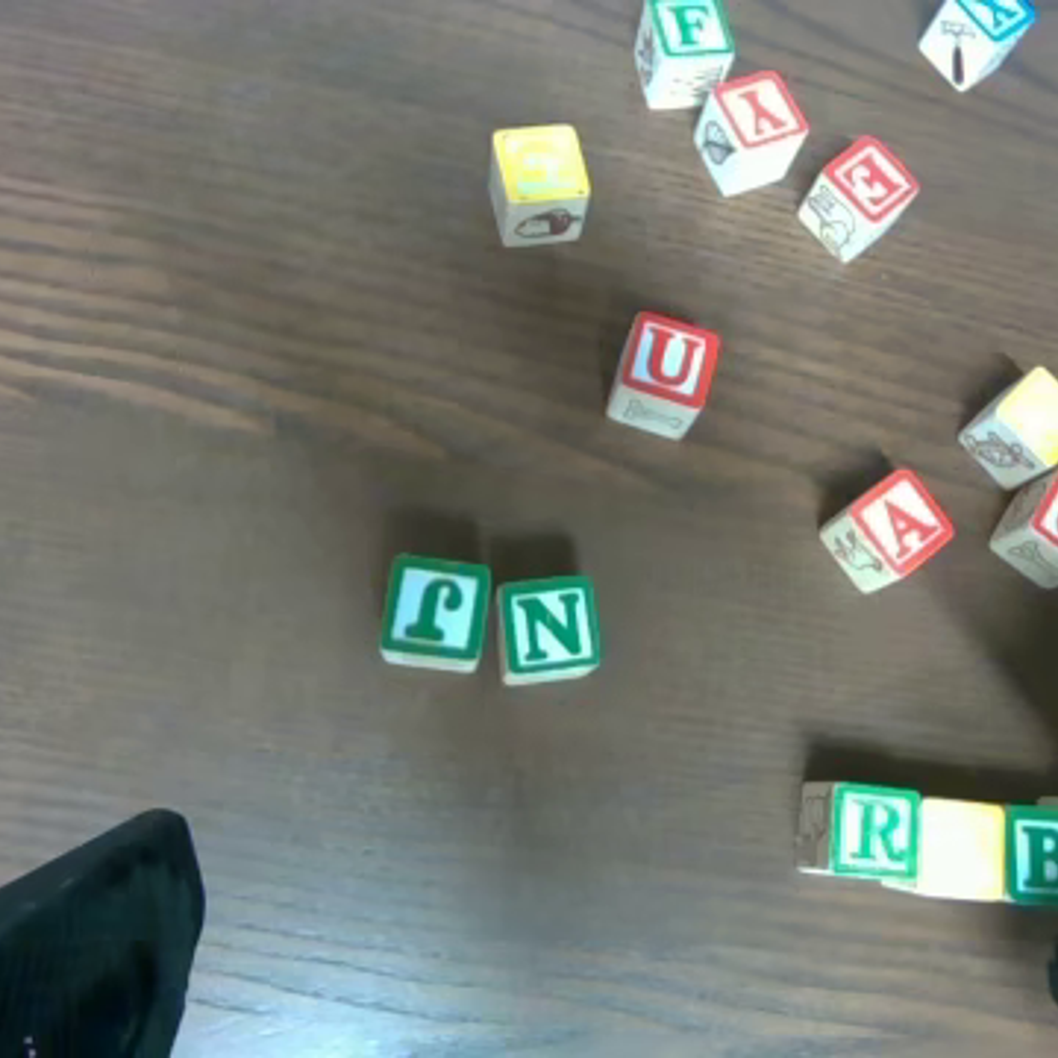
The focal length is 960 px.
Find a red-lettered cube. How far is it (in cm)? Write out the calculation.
Pixel: (891, 527)
Edge pixels: (844, 566), (933, 499)
Size in the image = sqrt((933 - 844)^2 + (566 - 499)^2) = 111 px
True size: about 3.9 cm
Depth = focal length * true size / size in the image = 960 * 3.9 / 111 = 33.7 cm
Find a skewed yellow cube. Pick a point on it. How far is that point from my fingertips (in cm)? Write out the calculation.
Where the fingertips would meet: at (643, 868), depth: about 9.5 cm
Skewed yellow cube: at (539, 171), depth: about 33.9 cm
Forward = object depth - fingertip depth = 33.9 - 9.5 = 24.4 cm
Right of the fingertips: about -3.9 cm
Down from the fingertips: about -16.1 cm
Straight-line distance = sqrt(forward^2 + right^2 + down^2) = sqrt(24.4^2 + (-3.9)^2 + (-16.1)^2) = 29.5 cm
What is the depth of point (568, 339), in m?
0.357
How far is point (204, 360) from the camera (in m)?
0.328
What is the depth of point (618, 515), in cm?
34.4
